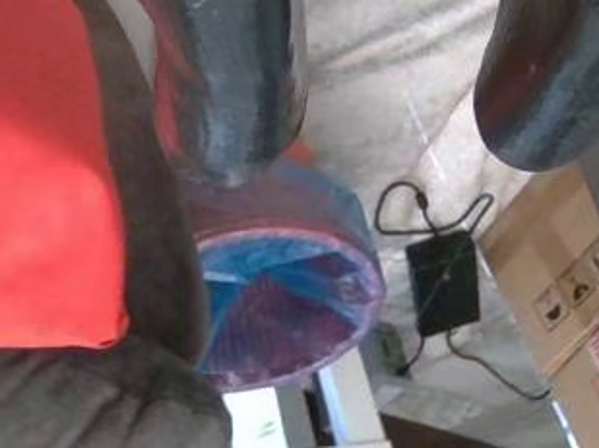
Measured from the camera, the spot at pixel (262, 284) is 87.6 centimetres away.
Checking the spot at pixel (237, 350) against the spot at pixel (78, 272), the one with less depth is the spot at pixel (78, 272).
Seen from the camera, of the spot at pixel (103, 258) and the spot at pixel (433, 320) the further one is the spot at pixel (433, 320).
